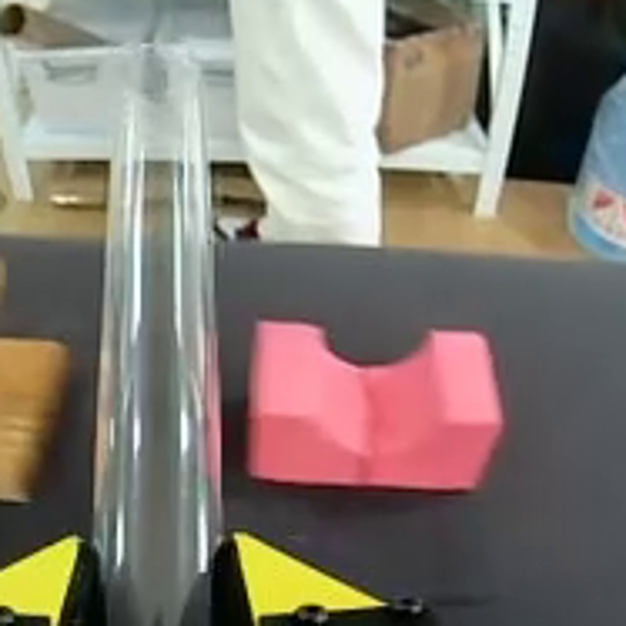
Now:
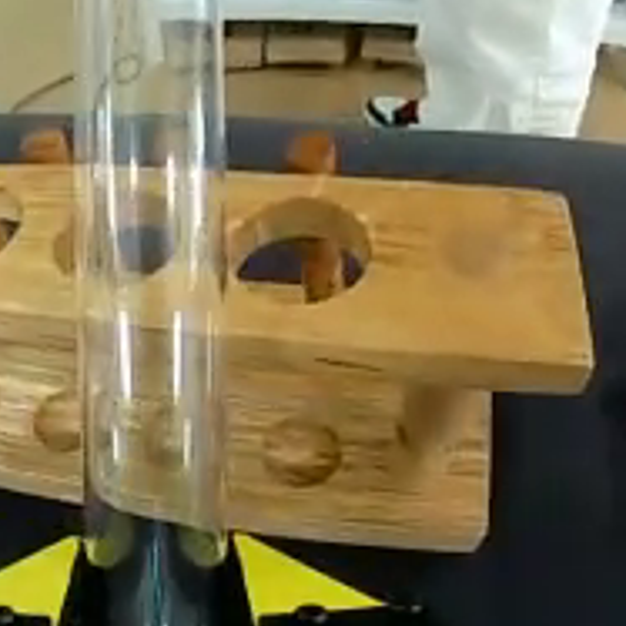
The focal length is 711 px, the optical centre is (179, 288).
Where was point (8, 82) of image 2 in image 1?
out of view
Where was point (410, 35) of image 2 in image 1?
[245, 171]
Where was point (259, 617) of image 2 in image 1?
on the gripper
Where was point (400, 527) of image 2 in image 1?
out of view
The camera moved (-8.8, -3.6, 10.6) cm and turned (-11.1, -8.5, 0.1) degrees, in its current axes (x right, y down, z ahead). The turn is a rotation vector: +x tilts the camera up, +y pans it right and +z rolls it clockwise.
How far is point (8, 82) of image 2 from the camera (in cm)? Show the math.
Match in image 1: out of view, so can't triangulate
Depth by eye ≈ 170.7 cm
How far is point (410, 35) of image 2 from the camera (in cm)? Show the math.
Match in image 1: (245, 171)
Lens distortion: too large to triangulate
Depth by eye ≈ 143.8 cm
